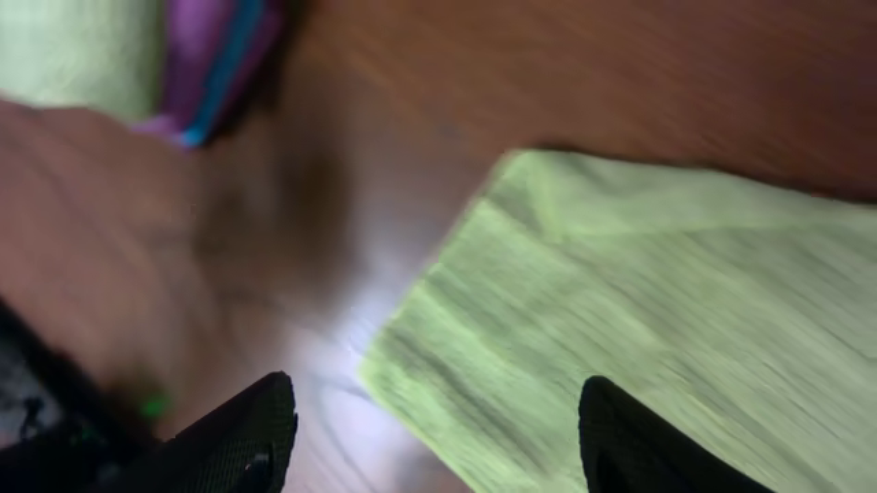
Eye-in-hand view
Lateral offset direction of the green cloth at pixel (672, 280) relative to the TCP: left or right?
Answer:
right
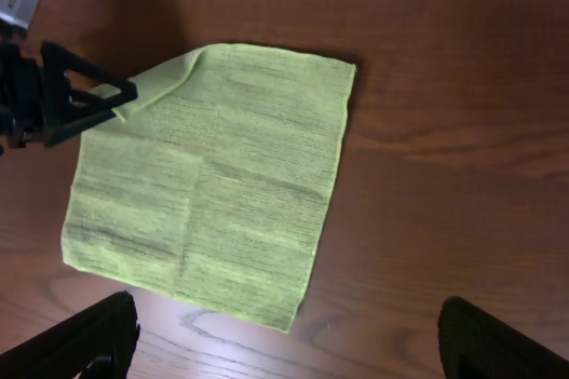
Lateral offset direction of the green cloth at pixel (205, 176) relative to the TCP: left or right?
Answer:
left
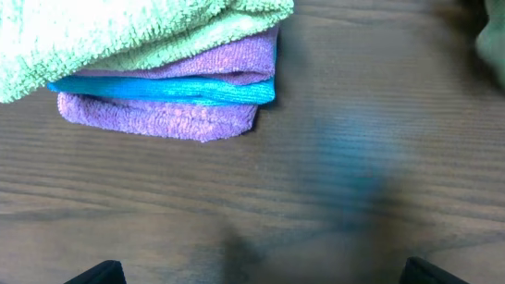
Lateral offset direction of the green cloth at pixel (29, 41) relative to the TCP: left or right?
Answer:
left
